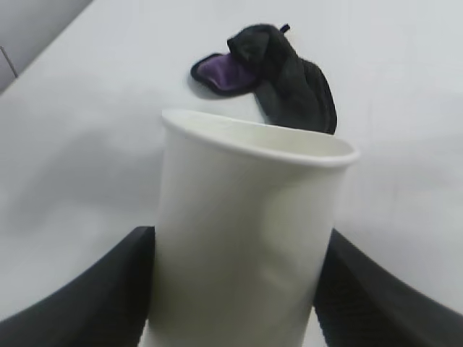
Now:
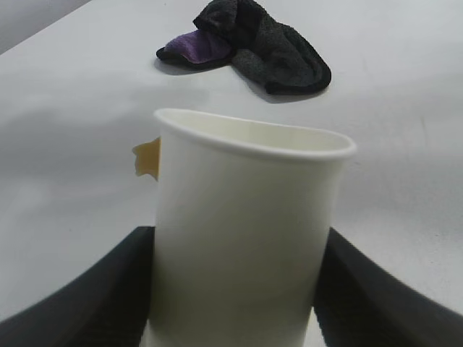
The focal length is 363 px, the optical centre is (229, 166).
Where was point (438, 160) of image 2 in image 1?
[398, 230]
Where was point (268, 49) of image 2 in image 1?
[288, 89]
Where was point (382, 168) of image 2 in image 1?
[353, 232]
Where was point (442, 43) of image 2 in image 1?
[445, 92]
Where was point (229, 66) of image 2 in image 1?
[252, 95]
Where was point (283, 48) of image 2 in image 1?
[301, 90]
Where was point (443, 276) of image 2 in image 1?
hidden
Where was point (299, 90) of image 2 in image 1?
hidden
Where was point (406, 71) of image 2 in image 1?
[403, 125]
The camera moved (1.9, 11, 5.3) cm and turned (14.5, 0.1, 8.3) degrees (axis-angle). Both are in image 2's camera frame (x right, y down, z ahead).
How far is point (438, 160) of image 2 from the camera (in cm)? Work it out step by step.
Same point in image 1: (398, 230)
Lens distortion: small
Corrected for the turn = (398, 230) rotated by (-14.5, -0.1, -8.3) degrees = (424, 303)
Parallax in y = 303 - 160 = 143 px
Pixels from centre = 303 - 166 = 137 px
Depth = (focal length * move down - pixels from centre * move ahead) / parallax = (363 * 11 - 137 * 5.3) / 143 = (3993 - 726.1) / 143 = 3266.9 / 143 = 22.8 cm
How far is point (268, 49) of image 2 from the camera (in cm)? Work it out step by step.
Same point in image 1: (288, 89)
Lens distortion: small
Corrected for the turn = (288, 89) rotated by (-14.5, -0.1, -8.3) degrees = (281, 174)
Parallax in y = 174 - 49 = 125 px
Pixels from centre = 174 - 166 = 8 px
Depth = (focal length * move down - pixels from centre * move ahead) / parallax = (363 * 11 - 8 * 5.3) / 125 = (3993 - 42.4) / 125 = 3950.6 / 125 = 31.6 cm
